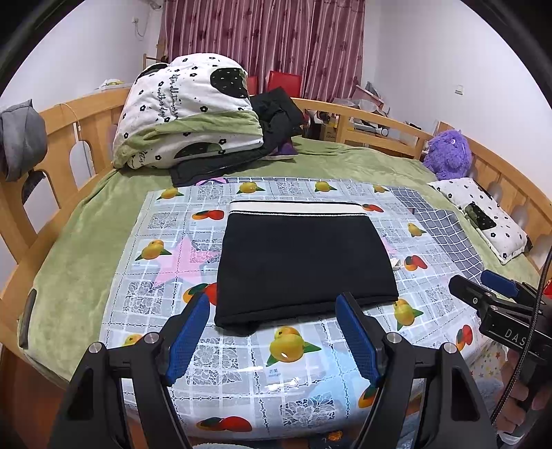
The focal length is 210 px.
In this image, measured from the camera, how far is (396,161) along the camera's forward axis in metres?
1.11

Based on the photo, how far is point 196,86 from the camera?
55.5 centimetres

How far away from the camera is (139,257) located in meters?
0.40

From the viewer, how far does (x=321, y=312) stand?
0.35 m

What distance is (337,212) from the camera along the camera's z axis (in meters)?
0.47

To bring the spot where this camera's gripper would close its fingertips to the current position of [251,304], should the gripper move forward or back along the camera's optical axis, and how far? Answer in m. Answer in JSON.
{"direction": "forward", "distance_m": 0.180}

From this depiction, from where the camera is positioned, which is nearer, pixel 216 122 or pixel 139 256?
pixel 139 256

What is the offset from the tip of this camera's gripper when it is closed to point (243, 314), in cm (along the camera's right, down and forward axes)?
(-4.3, 7.5, 16.8)

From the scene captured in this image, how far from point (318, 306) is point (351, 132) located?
1.17 meters

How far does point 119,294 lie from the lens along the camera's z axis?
320 millimetres

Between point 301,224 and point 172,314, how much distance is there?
30.8 cm

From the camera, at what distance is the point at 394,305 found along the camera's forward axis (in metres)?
0.36

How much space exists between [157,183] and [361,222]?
664 mm

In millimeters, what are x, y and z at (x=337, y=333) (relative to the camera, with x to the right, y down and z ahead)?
(107, 154, 314)

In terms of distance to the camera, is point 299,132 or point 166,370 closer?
point 166,370

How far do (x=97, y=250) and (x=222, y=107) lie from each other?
587 mm

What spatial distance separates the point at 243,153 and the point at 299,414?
2.556ft

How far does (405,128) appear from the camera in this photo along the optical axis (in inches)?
42.04

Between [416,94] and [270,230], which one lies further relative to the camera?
[416,94]

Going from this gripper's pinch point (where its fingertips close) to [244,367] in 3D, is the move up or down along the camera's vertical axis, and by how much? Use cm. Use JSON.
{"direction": "down", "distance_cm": 14.7}

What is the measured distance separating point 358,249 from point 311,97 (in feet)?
7.88

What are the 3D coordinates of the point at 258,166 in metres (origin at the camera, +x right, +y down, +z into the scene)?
(-0.053, -0.288, 0.805)

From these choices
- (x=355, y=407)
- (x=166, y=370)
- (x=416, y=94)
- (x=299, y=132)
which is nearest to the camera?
(x=166, y=370)

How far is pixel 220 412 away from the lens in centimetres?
20.9

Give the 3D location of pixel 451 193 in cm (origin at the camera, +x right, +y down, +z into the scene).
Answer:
(97.4, -25.1, 83.0)

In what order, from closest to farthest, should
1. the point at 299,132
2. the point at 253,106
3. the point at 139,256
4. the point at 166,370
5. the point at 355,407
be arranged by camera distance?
1. the point at 166,370
2. the point at 355,407
3. the point at 139,256
4. the point at 253,106
5. the point at 299,132

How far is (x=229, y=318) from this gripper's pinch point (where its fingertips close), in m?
0.19
